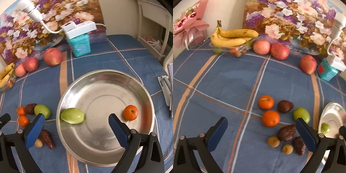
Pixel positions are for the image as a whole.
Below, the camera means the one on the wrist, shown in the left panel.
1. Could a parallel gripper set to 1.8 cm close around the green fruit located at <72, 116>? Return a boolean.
false
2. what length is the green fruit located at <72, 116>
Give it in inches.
2.2 in
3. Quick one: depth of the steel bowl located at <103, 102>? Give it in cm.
19.8 cm
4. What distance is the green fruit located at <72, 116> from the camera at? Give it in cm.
16.6 cm
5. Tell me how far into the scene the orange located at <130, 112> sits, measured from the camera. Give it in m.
0.141 m
